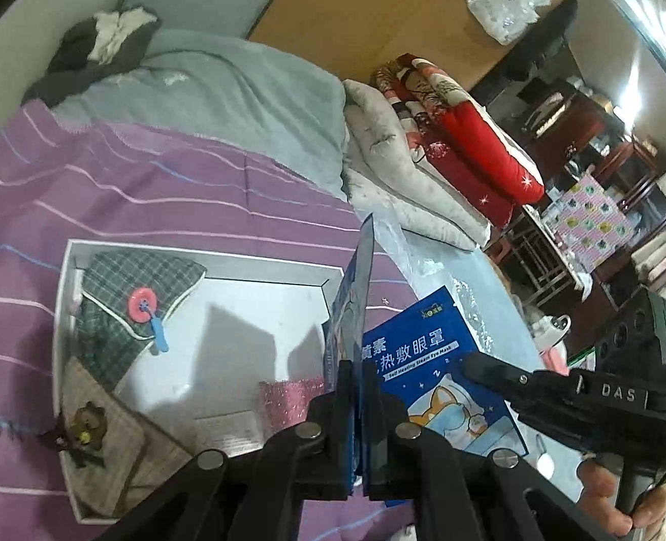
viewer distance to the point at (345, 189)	0.714 meters
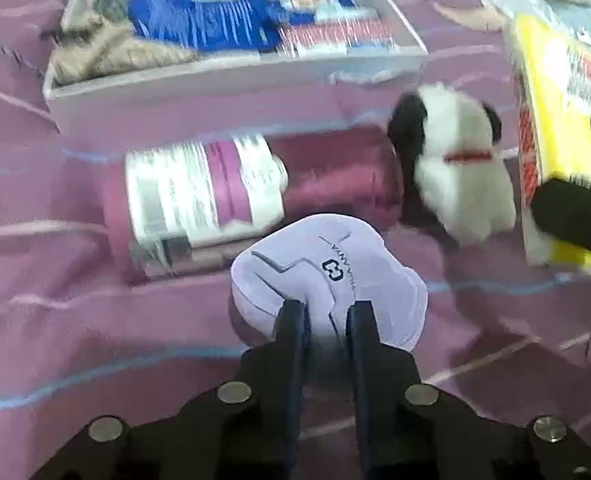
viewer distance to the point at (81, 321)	0.155 meters
